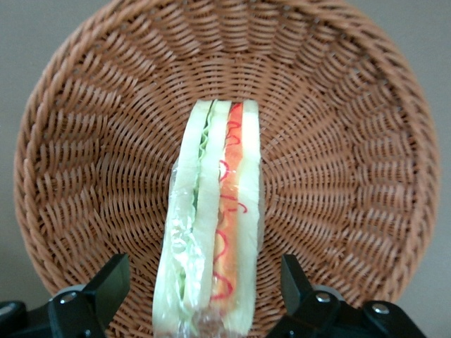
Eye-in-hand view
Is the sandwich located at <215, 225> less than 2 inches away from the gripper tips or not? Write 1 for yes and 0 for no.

1

